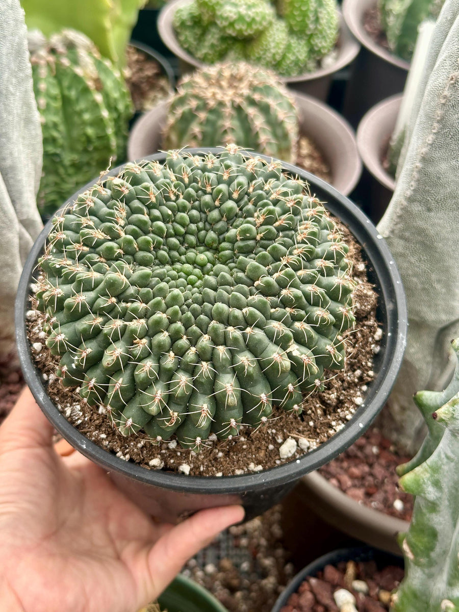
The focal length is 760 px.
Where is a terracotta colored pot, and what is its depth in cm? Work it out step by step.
Pixel: (311, 126)
Opposite edges: (132, 128), (355, 145)
Size in the image = sqrt((355 - 132)^2 + (145 - 128)^2) = 224 px
True size ≈ 15.6 cm
Distance from the camera = focal length * true size / size in the image = 760 * 15.6 / 224 = 52.9 cm
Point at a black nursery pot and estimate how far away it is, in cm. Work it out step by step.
Pixel: (273, 479)
Opposite edges: (98, 464), (404, 299)
Size in the image = sqrt((404 - 98)^2 + (464 - 299)^2) = 348 px
True size ≈ 15.9 cm
Distance from the camera = focal length * true size / size in the image = 760 * 15.9 / 348 = 34.7 cm
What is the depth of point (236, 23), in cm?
54.1
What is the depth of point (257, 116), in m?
0.468
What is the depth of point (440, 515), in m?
0.314
